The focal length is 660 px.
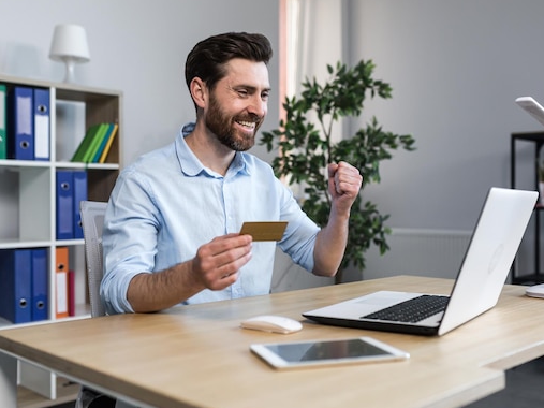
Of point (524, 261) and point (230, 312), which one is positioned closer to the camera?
point (230, 312)

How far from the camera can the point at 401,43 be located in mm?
4817

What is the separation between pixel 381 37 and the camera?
4952mm

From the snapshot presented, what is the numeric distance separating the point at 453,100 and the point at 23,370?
10.4 ft

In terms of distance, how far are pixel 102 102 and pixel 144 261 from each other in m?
1.97

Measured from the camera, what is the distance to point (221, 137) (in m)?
1.72

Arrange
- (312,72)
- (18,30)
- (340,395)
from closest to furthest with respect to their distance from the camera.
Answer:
(340,395) < (18,30) < (312,72)

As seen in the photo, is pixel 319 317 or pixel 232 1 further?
pixel 232 1

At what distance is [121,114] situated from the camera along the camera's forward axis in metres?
3.13

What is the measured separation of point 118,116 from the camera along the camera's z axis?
3.12 meters

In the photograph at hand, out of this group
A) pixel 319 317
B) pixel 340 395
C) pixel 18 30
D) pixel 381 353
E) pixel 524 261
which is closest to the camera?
pixel 340 395

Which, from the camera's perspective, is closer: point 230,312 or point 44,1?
point 230,312

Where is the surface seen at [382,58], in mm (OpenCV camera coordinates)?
(825, -1086, 4929)

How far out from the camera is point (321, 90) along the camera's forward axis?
3978mm

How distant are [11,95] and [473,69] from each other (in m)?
2.94

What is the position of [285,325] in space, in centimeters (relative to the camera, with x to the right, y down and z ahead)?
(2, 21, 114)

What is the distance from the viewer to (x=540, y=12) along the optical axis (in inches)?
161

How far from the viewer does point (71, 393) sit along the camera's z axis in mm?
2922

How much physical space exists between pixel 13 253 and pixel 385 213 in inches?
113

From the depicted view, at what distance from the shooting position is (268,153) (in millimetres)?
4292

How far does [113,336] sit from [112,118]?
85.9 inches

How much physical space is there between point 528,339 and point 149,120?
2883mm

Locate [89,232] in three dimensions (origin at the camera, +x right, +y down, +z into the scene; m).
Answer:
(-0.44, 0.07, 1.59)
